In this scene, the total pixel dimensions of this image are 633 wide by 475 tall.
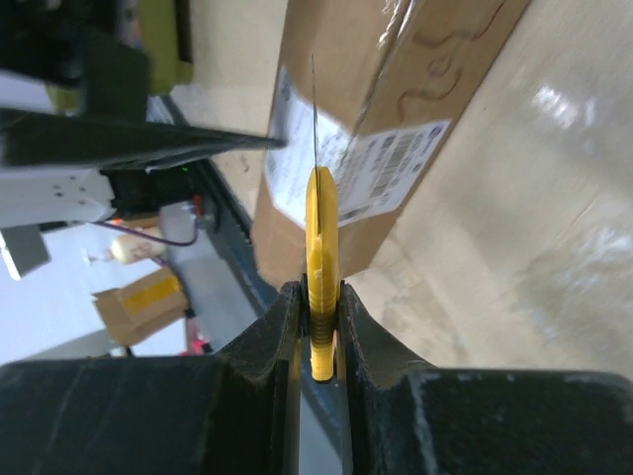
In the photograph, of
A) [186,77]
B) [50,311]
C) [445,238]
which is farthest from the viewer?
[50,311]

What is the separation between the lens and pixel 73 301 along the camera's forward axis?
2509 millimetres

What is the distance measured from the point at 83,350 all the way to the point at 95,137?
107.85 inches

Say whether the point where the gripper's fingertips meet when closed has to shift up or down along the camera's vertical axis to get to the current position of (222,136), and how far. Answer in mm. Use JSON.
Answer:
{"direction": "up", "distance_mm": 68}

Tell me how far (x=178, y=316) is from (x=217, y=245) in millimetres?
453

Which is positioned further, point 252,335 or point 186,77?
point 186,77

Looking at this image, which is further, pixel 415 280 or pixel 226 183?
pixel 226 183

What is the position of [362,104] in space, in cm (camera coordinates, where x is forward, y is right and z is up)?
(16.2, 1.6, 5.8)

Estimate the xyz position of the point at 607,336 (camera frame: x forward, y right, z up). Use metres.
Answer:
(0.183, 0.135, -0.045)

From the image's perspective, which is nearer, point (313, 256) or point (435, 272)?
point (313, 256)

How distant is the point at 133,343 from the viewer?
3.226 ft

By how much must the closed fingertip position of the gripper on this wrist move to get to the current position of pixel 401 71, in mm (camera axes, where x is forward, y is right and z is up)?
(6, 32, 87)

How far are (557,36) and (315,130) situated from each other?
0.361 ft

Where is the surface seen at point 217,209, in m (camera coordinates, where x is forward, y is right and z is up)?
(0.587, -0.162, 0.052)

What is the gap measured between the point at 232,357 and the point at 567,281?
17.9 centimetres

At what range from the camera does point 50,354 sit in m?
2.320

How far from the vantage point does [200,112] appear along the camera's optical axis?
547mm

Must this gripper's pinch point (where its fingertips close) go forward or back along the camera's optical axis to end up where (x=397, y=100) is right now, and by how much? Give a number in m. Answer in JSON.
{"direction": "forward", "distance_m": 0.020}

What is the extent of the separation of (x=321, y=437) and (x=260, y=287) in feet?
0.724

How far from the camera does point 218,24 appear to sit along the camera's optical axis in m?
0.417

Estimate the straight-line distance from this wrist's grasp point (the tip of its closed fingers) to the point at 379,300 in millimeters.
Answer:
189

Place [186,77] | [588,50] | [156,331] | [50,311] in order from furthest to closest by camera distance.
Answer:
1. [50,311]
2. [156,331]
3. [186,77]
4. [588,50]

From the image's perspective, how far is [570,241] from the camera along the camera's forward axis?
18.4 cm

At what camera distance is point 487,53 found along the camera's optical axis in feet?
0.580

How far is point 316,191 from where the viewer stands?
0.101 m

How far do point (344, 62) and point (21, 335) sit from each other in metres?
2.913

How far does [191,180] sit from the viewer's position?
24.59 inches
